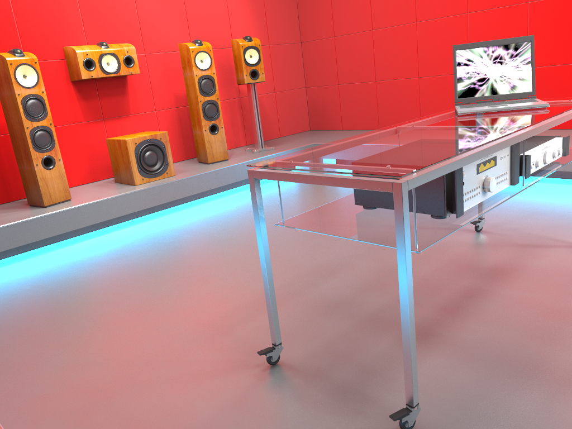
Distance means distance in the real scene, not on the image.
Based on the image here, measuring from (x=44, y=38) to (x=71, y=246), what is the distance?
5.54ft

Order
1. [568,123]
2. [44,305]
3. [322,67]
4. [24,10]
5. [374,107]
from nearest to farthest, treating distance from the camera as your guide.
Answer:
[44,305], [24,10], [568,123], [374,107], [322,67]

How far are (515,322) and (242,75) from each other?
137 inches

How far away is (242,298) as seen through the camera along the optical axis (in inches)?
87.8

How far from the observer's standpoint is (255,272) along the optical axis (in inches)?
98.3

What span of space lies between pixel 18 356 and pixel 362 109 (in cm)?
420

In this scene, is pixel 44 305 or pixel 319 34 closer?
pixel 44 305

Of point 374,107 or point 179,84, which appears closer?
point 179,84

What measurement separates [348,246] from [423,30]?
2806mm

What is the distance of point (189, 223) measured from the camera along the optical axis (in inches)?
139

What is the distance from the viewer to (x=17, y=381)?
177cm

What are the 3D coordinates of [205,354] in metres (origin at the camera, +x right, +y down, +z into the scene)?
(-0.29, 0.51, 1.80)

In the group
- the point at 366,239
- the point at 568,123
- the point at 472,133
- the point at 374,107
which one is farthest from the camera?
the point at 374,107

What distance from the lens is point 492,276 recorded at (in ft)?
7.03

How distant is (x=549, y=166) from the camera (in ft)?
6.29

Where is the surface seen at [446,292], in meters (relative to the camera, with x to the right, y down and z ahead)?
(0.66, 0.32, 2.05)

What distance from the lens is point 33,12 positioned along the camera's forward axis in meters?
3.72

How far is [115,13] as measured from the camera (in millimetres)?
4151

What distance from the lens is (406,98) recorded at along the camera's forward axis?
490 centimetres

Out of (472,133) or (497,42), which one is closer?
(472,133)

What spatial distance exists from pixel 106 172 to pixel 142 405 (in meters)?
3.07

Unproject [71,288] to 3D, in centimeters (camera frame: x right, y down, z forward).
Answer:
(-112, 39, 259)

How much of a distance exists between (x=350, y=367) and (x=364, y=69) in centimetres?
412
